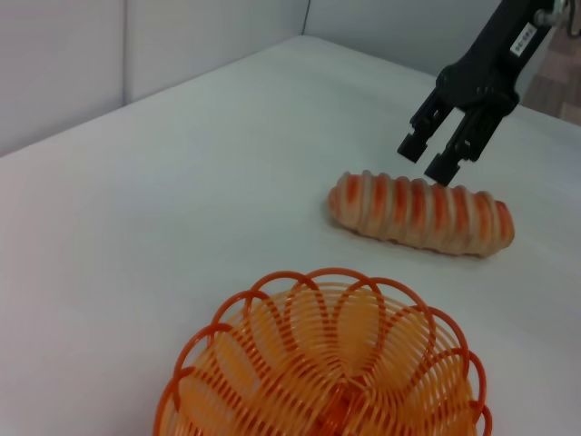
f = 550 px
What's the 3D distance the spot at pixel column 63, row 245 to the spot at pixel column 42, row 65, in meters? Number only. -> 0.151
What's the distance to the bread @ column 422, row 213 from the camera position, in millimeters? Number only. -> 390
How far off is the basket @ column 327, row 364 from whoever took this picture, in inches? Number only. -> 11.3
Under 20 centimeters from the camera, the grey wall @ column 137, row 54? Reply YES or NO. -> NO
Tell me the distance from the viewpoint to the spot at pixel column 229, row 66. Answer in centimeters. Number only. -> 64.5
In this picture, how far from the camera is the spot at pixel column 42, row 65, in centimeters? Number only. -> 41.1
